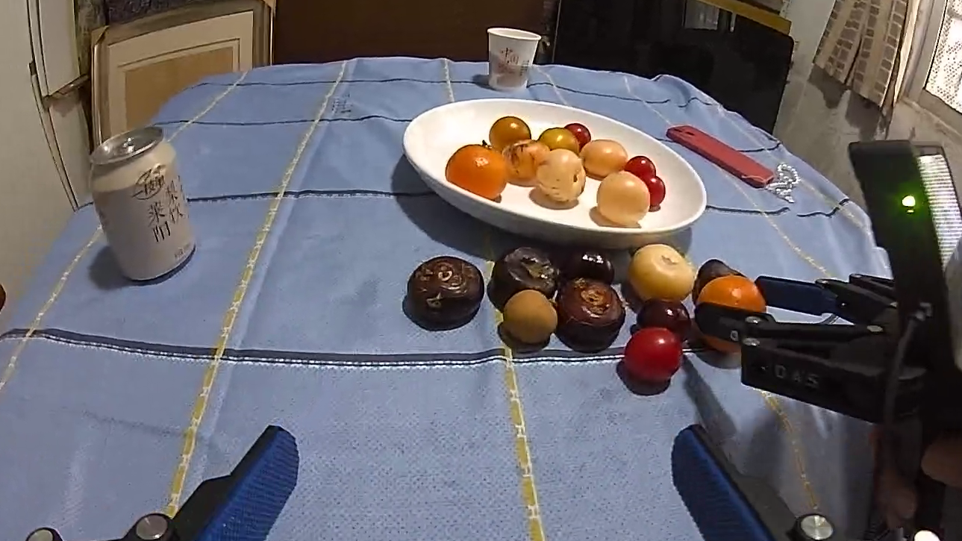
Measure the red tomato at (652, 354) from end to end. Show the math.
True size ≈ 2.9 cm
Opposite edges: (652, 327), (652, 383)
Apparent size = 383 - 327 = 56 px
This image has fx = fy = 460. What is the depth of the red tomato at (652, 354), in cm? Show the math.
Distance from the camera = focal length × true size / apparent size = 460 × 2.9 / 56 = 23.8 cm
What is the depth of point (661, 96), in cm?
68.2
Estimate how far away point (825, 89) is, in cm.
126.4
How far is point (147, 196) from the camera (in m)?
0.215
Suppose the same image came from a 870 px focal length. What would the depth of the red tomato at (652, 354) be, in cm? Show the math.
Distance from the camera = focal length × true size / apparent size = 870 × 2.9 / 56 = 45.1 cm
